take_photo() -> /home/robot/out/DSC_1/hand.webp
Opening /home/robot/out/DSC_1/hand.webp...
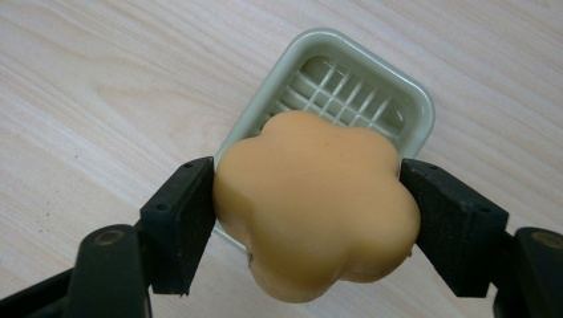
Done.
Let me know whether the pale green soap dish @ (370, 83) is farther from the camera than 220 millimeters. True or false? False
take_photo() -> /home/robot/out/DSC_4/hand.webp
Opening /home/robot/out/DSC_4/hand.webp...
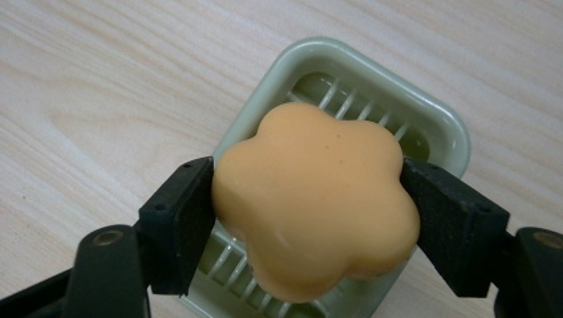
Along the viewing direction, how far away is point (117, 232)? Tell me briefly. Maybe 66 millimeters.
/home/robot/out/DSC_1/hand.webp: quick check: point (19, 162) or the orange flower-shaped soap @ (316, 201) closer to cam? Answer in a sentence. It's the orange flower-shaped soap @ (316, 201).
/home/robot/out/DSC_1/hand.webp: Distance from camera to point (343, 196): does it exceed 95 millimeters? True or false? False
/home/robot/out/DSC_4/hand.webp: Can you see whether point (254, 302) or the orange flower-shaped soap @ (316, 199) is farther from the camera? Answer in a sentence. I'd go with point (254, 302).
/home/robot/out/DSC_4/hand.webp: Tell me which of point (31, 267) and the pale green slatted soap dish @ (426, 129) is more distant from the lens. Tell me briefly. Farther: point (31, 267)
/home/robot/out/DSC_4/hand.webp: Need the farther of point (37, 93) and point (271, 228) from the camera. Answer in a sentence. It's point (37, 93).
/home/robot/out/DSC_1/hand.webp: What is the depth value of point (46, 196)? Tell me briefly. Somewhere near 190 millimeters.
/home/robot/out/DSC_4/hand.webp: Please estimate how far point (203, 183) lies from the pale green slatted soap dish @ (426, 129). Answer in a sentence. That's roughly 91 millimeters.
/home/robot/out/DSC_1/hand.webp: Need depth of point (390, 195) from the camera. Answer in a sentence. It's about 76 millimeters away.
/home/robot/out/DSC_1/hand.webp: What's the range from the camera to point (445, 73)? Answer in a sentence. I'd say 177 millimeters.
